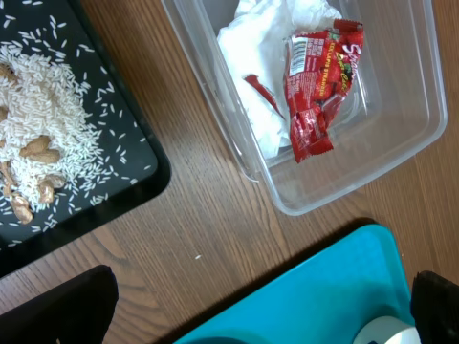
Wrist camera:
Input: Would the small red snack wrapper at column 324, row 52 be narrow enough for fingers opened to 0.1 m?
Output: yes
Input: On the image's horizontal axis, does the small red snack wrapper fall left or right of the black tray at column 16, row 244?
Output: right
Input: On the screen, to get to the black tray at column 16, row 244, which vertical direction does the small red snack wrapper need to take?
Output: down
